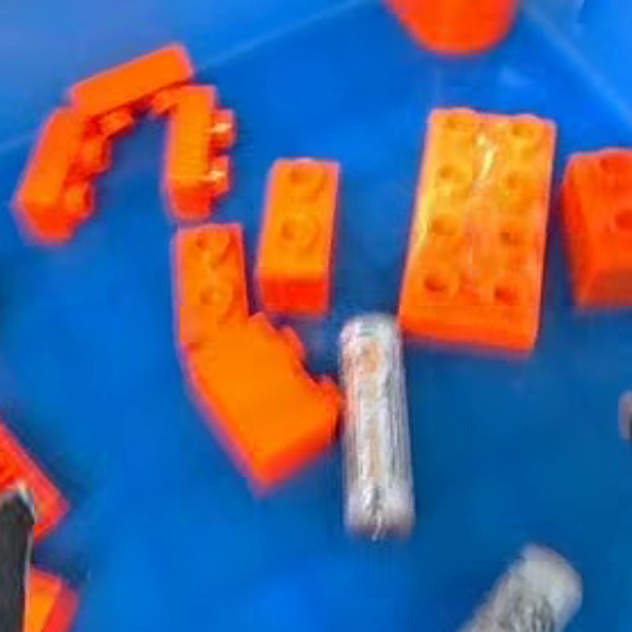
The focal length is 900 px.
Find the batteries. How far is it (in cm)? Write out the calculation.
Location: (377, 423)
Opposite edges: (375, 313), (379, 537)
Apparent size = sqrt((379 - 375)**2 + (537 - 313)**2) = 224 px
True size ~ 5.0 cm
Distance = focal length * true size / apparent size = 900 * 5.0 / 224 = 20.1 cm
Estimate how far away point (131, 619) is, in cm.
18.3
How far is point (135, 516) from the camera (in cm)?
19.3
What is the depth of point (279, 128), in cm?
23.7
